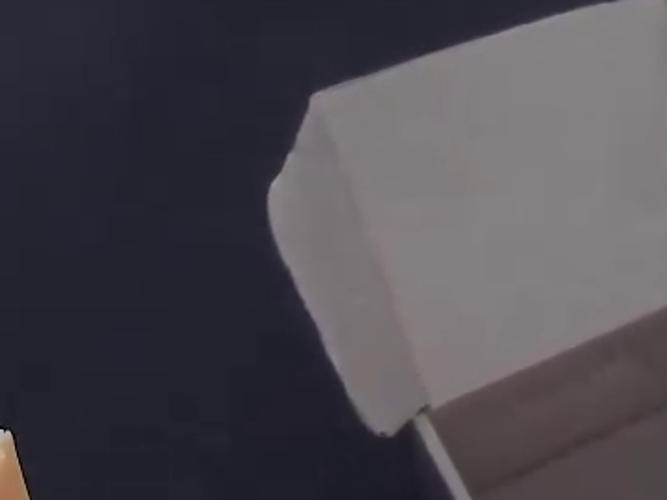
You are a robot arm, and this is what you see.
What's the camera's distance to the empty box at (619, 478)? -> Its depth is about 443 millimetres.
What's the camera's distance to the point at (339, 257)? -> Its depth is about 343 millimetres.
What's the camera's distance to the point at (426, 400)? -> Its depth is about 374 millimetres.
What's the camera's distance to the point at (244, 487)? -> Its depth is about 470 millimetres.
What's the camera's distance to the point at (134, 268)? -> Its depth is about 564 millimetres.
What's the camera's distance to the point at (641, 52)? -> Its depth is about 399 millimetres.
